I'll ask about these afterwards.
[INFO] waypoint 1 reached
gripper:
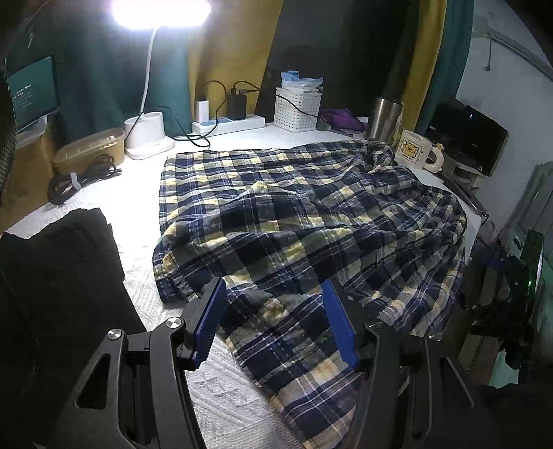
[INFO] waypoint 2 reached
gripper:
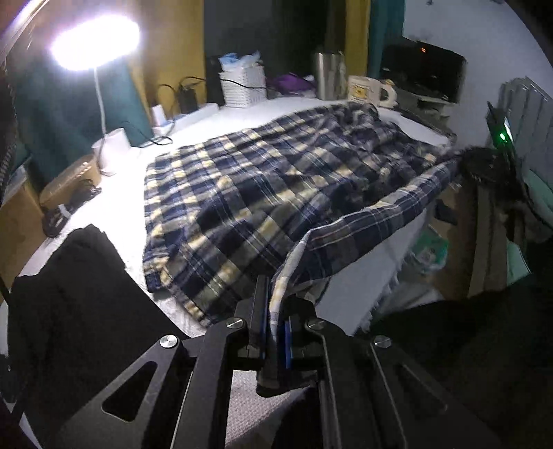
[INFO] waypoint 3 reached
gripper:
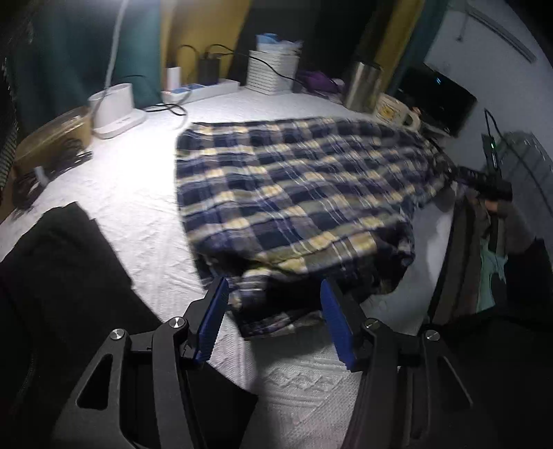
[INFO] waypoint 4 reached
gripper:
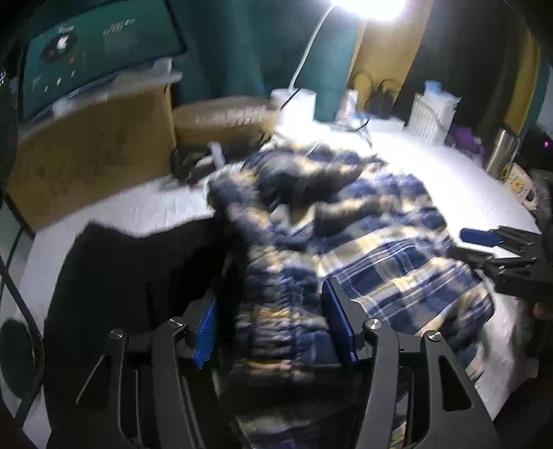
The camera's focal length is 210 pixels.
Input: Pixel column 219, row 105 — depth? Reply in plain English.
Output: Around 29.5 cm.
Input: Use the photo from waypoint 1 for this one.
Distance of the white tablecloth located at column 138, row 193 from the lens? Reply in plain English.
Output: Close to 25.5 cm.
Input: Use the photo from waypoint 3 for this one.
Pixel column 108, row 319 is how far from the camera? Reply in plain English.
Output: Pixel column 108, row 319 sits about 10.8 cm away.
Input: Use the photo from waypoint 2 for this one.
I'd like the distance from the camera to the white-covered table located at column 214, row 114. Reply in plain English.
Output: 51.5 cm.
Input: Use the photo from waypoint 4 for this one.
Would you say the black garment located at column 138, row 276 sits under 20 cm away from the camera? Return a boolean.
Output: True
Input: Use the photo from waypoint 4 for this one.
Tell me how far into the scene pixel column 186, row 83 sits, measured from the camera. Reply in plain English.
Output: About 28.5 cm from the camera.
